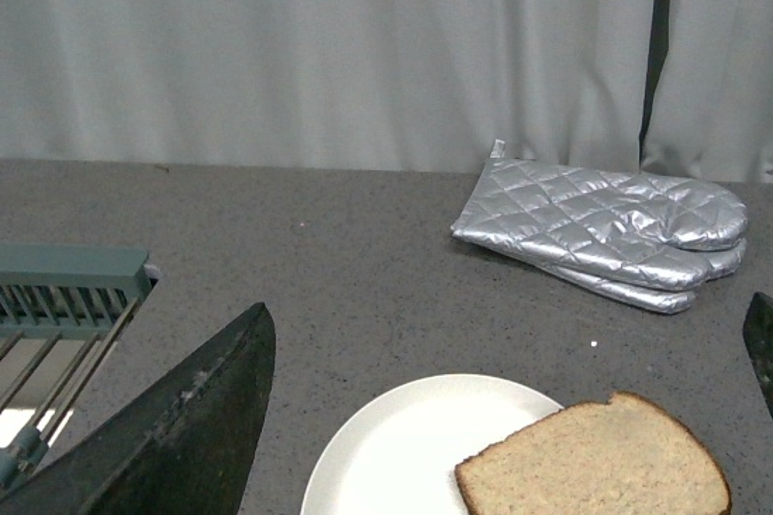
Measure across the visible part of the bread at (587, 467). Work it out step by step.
Real size ≈ 15.3 cm
Edges: (456, 467), (720, 467)
Size in pixels = 720 - 456 = 264 px
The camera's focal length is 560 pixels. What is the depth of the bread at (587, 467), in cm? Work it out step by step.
Distance = focal length × real size / size in pixels = 560 × 15.3 / 264 = 32.5 cm
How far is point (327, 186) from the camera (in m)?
0.62
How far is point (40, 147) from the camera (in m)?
0.66
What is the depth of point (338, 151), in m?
0.64
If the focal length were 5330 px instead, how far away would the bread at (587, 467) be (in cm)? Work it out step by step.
Distance = focal length × real size / size in pixels = 5330 × 15.3 / 264 = 308.9 cm
